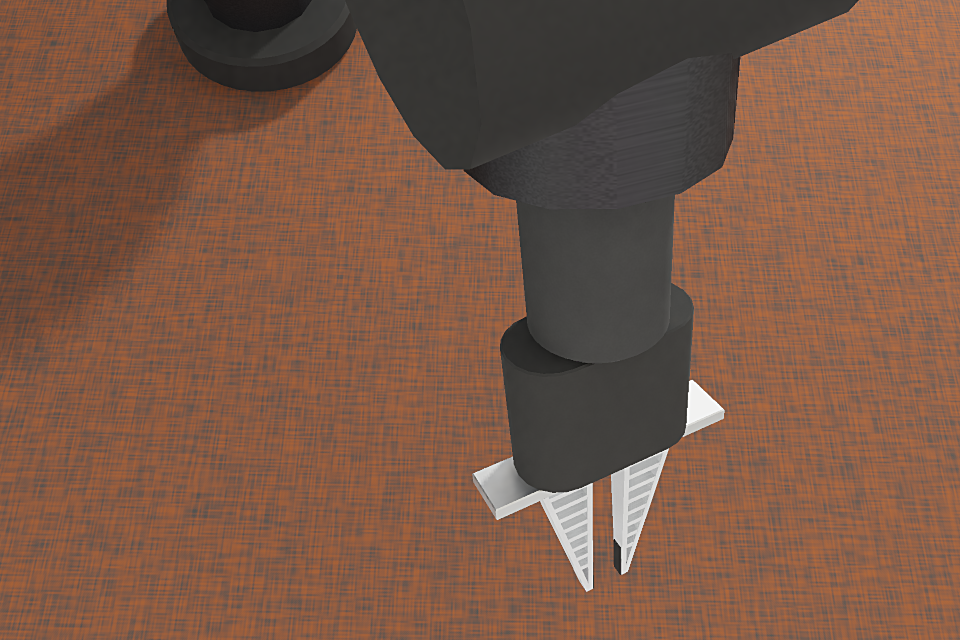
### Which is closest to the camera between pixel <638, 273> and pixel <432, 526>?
pixel <638, 273>

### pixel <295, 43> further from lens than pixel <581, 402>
yes

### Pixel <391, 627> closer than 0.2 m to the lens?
no

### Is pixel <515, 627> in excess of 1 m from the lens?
no

